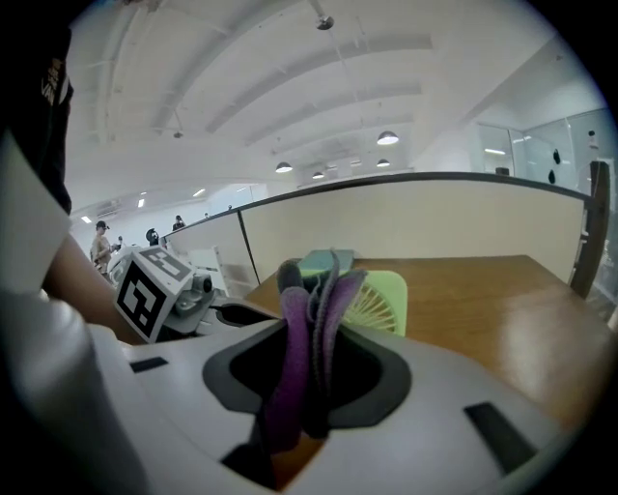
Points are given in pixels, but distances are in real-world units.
**Question:** distance from point (315, 363) to point (214, 263)?
**Answer:** 0.76 meters

**Question:** Check if point (205, 130) is closer to camera than point (266, 192). Yes or no?
**Answer:** Yes

**Question:** Find the distance between point (323, 155) and point (212, 165).
**Answer:** 3.88 meters

**Question:** I'm trying to figure out if point (212, 165) or point (315, 363) is closer to the camera. Which?
**Answer:** Point (315, 363)

**Question:** Tell me which of point (323, 155) and point (284, 296) is more distant from the lens.
**Answer:** Point (323, 155)

